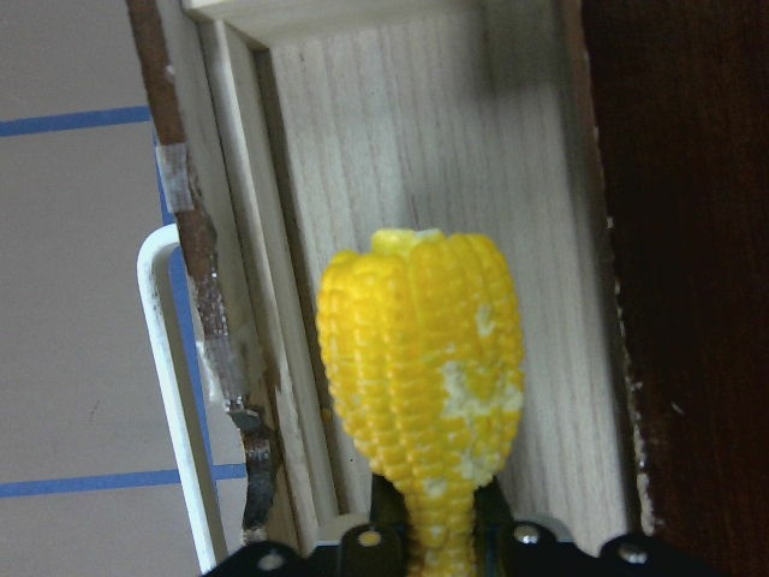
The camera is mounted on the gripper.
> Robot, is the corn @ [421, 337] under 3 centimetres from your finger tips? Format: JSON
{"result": false}
